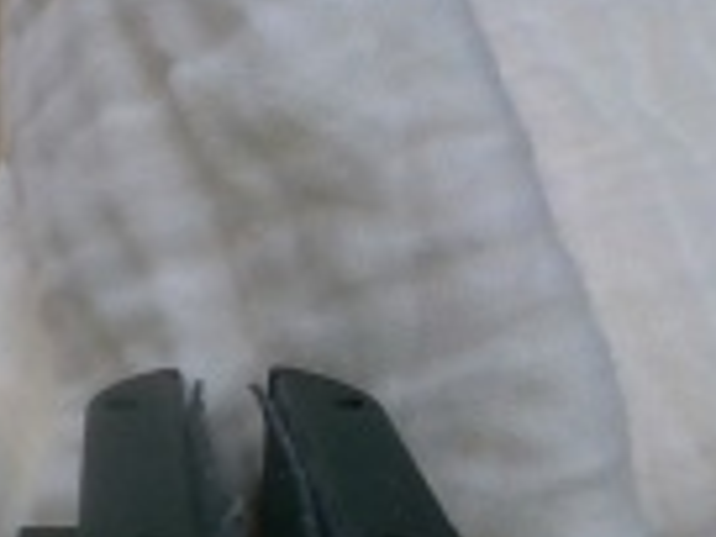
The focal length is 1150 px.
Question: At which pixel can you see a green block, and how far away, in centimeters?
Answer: Not in this picture

Question: Where in the image can you see any cloth?
Answer: (476,160)

